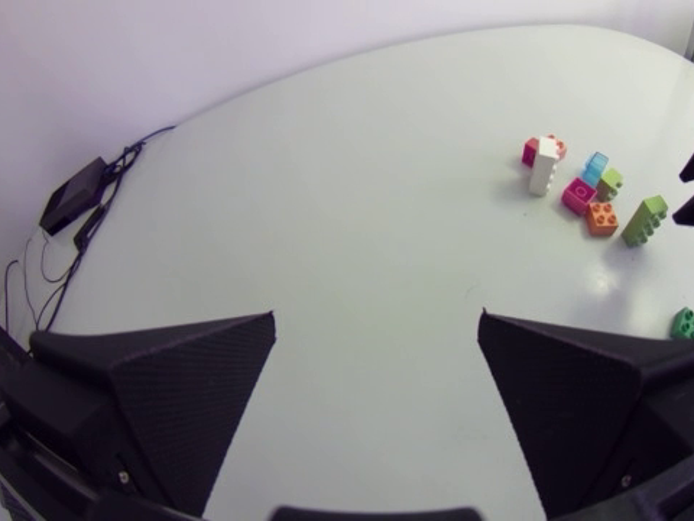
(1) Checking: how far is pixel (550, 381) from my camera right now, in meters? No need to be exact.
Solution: Looks like 0.07 meters.
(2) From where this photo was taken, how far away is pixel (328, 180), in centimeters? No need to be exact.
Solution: Somewhere near 42 centimeters.
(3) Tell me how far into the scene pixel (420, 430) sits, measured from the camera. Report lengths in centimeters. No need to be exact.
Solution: Roughly 25 centimeters from the viewpoint.
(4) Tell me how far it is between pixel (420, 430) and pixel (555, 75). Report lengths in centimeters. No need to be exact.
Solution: My estimate is 59 centimeters.
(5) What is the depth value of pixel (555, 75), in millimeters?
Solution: Depth: 429 millimeters.
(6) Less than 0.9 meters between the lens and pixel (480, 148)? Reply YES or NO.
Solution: YES.
